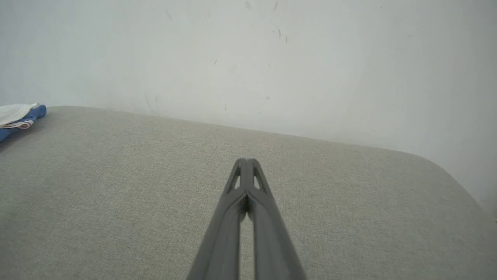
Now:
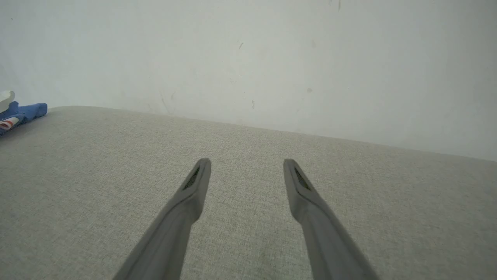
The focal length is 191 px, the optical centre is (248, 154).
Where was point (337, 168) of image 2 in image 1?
[278, 154]
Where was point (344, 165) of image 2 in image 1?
[283, 153]
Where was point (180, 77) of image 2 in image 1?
[164, 83]
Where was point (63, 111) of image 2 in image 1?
[62, 112]
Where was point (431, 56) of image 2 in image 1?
[347, 77]
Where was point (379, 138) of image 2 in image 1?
[317, 134]
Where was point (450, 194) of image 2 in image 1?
[340, 168]
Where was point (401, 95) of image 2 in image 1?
[330, 103]
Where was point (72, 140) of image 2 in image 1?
[86, 137]
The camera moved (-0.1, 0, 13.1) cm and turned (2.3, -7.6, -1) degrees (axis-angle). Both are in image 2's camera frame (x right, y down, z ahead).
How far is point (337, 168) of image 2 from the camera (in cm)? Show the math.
In image 1: (278, 154)
Lens distortion: small
With the camera's turn undone = (278, 154) rotated by (-2.3, 7.6, 1) degrees = (305, 163)
Parallax in x = 305 - 337 = -32 px
Pixels from centre = 305 - 248 = 57 px
Depth = (focal length * move right - pixels from centre * move ahead) / parallax = (191 * (-0.1) - 57 * 13.1) / (-32) = (-19.1 - 746.7) / (-32) = -765.8 / (-32) = 23.9 cm
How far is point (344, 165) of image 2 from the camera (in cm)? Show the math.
In image 1: (283, 153)
Lens distortion: small
With the camera's turn undone = (283, 153) rotated by (-2.3, 7.6, 1) degrees = (310, 162)
Parallax in x = 310 - 344 = -34 px
Pixels from centre = 310 - 248 = 62 px
Depth = (focal length * move right - pixels from centre * move ahead) / parallax = (191 * (-0.1) - 62 * 13.1) / (-34) = (-19.1 - 812.2) / (-34) = -831.3 / (-34) = 24.4 cm
